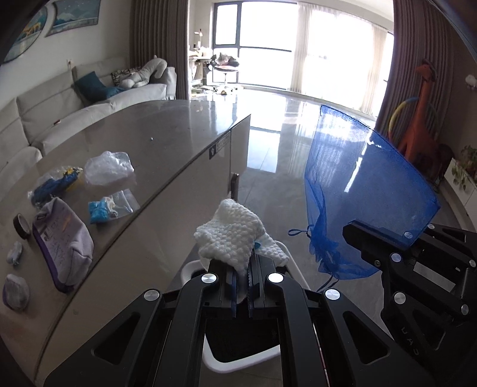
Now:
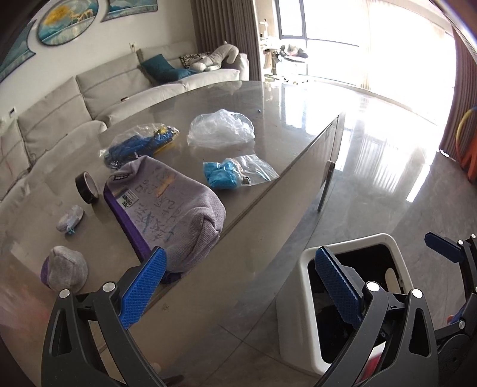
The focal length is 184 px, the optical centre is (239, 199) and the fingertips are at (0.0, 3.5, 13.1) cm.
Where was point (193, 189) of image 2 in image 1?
[77, 226]
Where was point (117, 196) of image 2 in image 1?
[40, 232]
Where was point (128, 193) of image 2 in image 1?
[47, 230]
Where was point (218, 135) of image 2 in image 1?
[103, 175]
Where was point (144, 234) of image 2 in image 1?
[55, 260]
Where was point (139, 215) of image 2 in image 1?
[53, 247]
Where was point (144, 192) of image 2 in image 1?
[56, 228]
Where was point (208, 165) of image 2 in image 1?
[91, 204]
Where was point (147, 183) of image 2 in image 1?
[57, 221]
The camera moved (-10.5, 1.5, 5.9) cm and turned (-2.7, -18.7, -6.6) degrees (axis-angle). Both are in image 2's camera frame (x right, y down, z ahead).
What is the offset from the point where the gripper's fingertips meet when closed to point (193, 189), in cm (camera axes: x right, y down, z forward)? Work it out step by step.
In image 1: (77, 226)
Lens distortion: too large to triangulate
Depth by eye ~ 17.3 cm
Right of the camera = (x - centre x) * depth / focal length = (193 - 239) * 17.3 / 184 = -4.3 cm
Down from the camera = (y - centre y) * depth / focal length = (189 - 199) * 17.3 / 184 = -0.9 cm
From the fingertips = (right, down, depth) - fingertips = (-4.3, -0.9, 17.3) - (0.0, 3.5, 13.1) = (-4.3, -4.4, 4.2) cm
Is that point where the fingertips would close? no
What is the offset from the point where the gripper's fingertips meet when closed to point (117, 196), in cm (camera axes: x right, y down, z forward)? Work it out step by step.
In image 1: (40, 232)
Lens distortion: too large to triangulate
Depth by eye ~ 20.4 cm
Right of the camera ~ -16.1 cm
Down from the camera ~ -0.4 cm
From the fingertips = (right, down, depth) - fingertips = (-16.1, -0.4, 20.4) - (0.0, 3.5, 13.1) = (-16.1, -3.9, 7.3) cm
Is that point where the fingertips would close? no
